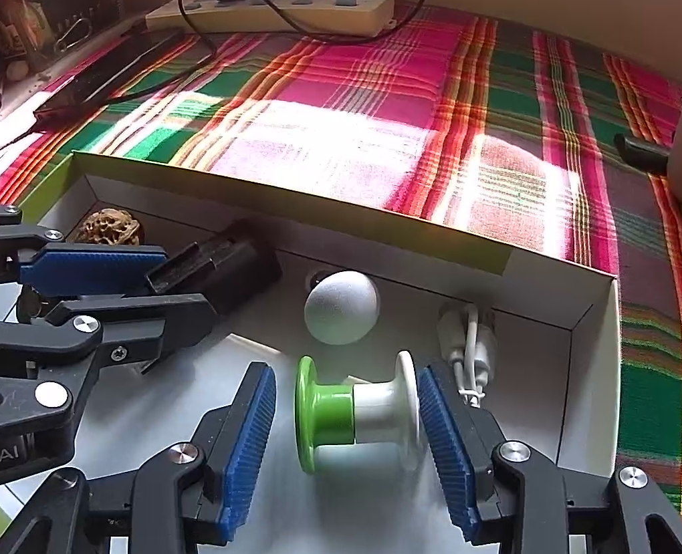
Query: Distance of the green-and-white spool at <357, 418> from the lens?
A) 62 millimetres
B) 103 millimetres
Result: B
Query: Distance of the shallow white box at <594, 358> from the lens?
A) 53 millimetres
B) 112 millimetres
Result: B
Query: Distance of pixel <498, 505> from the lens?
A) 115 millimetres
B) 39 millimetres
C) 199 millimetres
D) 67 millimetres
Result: D
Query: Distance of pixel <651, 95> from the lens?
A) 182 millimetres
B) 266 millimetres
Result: B
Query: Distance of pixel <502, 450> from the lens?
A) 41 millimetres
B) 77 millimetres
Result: B
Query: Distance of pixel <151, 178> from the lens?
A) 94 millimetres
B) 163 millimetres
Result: B
